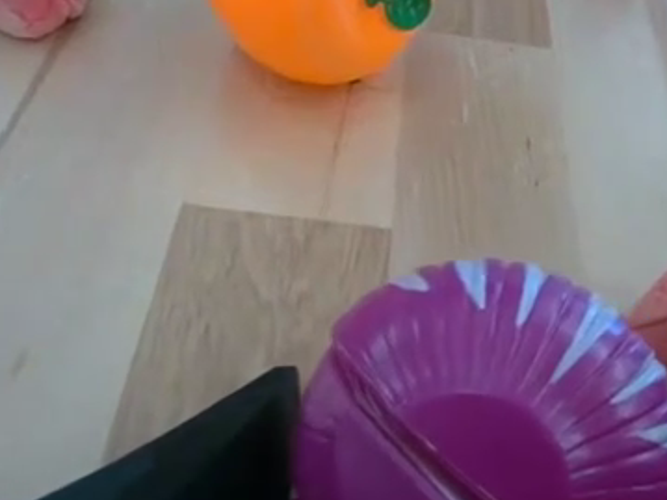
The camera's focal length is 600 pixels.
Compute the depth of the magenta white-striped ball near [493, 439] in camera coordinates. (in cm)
roughly 6.7 centimetres

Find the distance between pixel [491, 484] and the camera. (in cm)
roughly 6.5 centimetres

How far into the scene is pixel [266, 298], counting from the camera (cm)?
roughly 12.5 centimetres

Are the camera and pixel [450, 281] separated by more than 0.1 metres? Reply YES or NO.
NO

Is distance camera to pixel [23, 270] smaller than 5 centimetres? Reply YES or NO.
NO

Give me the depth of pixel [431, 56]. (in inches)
roughly 6.7 inches

